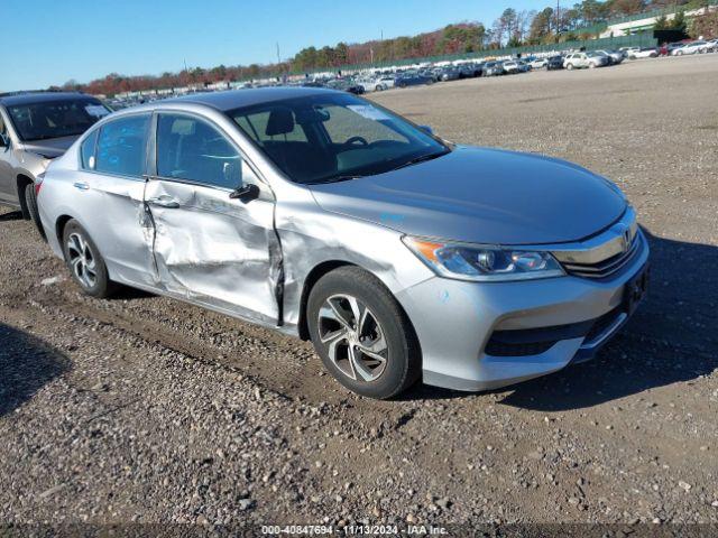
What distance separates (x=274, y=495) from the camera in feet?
9.58

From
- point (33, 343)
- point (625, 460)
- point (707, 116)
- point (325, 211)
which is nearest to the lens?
point (625, 460)

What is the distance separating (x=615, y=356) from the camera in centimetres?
382

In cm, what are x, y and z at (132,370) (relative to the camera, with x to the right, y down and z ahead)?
(-151, 68, 425)

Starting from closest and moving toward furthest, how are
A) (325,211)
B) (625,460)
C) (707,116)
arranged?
(625,460) < (325,211) < (707,116)

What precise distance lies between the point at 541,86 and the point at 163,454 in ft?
118

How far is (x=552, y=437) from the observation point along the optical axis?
315 cm

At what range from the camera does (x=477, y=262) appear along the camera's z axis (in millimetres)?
3055

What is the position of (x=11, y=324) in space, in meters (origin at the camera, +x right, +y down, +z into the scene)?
(-2.87, 0.46, 5.24)

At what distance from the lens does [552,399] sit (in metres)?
3.48

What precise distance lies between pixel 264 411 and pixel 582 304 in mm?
1822

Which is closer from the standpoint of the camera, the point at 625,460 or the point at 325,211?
the point at 625,460

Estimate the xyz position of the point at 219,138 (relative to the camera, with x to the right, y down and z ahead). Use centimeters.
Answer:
(-92, -86, 416)

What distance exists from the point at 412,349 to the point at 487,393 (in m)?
0.64

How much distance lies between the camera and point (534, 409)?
3412 millimetres

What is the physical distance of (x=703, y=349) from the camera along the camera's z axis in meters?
3.82

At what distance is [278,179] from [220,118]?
29.7 inches

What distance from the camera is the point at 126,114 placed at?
5.04 meters

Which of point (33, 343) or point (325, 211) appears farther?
point (33, 343)

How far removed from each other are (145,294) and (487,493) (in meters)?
3.92

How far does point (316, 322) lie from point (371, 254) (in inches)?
24.9

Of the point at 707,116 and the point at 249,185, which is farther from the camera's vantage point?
the point at 707,116

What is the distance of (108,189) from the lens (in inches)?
194
